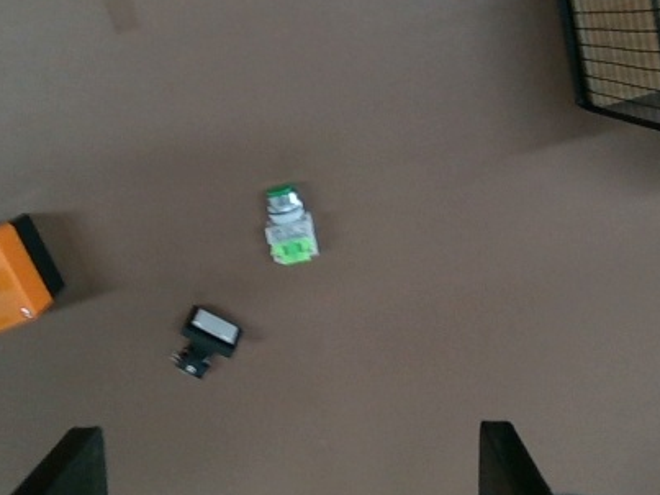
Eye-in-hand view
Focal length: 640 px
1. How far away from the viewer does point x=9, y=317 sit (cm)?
~52.7 centimetres
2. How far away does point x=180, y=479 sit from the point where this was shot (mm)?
~658 millimetres
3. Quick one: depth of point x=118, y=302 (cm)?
~59.3 centimetres
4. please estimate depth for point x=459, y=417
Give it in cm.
~63.6 centimetres
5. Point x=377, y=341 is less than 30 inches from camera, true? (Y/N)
Y
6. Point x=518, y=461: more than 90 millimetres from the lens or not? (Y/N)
Y
